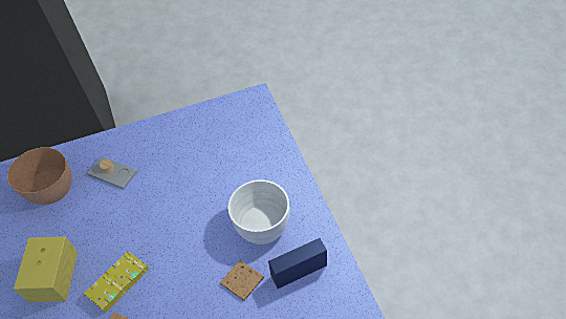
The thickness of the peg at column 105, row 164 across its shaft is 2.7 centimeters.
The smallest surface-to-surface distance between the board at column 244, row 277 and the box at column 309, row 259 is 1.4 centimeters.
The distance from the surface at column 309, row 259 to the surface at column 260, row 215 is 18.5 centimeters.
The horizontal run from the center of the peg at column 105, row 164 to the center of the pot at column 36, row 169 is 13.4 centimeters.
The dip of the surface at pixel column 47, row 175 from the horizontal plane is 1 degree.
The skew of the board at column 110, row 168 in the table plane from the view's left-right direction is 26 degrees.
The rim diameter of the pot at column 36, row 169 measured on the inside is 12.0 centimeters.
